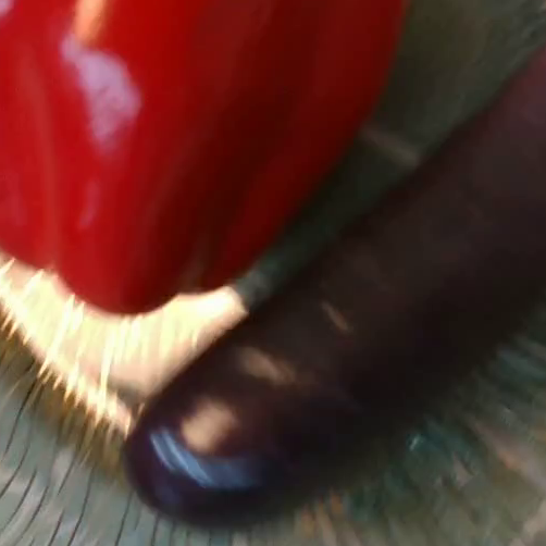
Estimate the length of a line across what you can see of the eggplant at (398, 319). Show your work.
Actual size ≈ 2.9 cm
Edges: (333, 246), (449, 376)
Size in the image = √((449 − 333)² + (376 − 246)²) = 174 px
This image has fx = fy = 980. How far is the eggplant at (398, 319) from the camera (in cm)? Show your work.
Distance = focal length × actual size ÷ size in the image = 980 × 2.9 ÷ 174 = 16.3 cm
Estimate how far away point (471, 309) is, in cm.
15.6
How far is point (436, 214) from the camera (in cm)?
15.3
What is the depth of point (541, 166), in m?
0.148
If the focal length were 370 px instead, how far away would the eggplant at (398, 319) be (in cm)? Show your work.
Distance = focal length × actual size ÷ size in the image = 370 × 2.9 ÷ 174 = 6.2 cm
